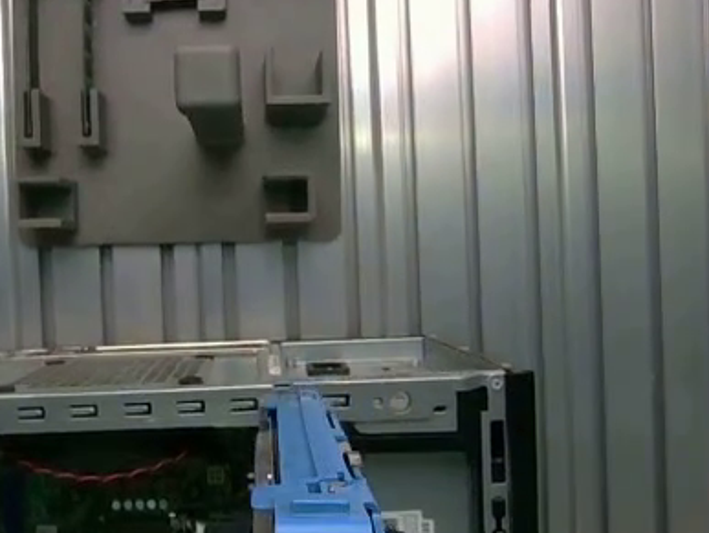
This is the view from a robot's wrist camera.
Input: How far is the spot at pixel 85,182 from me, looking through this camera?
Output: It's about 44.5 centimeters away.
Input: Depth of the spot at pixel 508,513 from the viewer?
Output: Approximately 31.4 centimeters.
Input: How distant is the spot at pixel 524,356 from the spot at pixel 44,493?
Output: I'd say 32.0 centimeters.
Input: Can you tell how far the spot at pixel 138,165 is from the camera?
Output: I'd say 45.0 centimeters.
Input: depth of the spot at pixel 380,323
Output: Roughly 47.8 centimeters from the viewpoint.
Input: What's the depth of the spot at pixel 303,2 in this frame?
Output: Depth: 46.4 centimeters.
